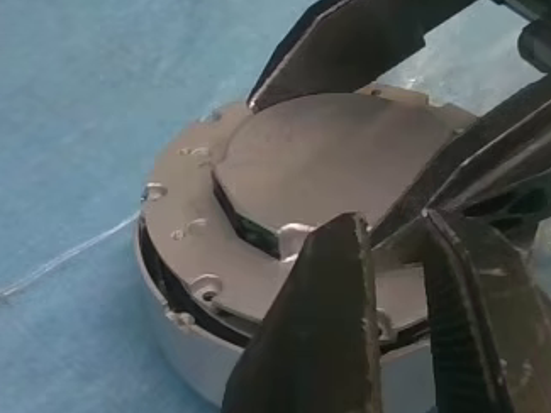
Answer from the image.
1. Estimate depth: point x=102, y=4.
10.5 inches
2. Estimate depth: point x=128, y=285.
7.2 inches
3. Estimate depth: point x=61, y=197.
7.9 inches
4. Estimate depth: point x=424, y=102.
6.7 inches
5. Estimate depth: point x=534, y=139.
4.5 inches
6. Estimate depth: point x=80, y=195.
8.0 inches
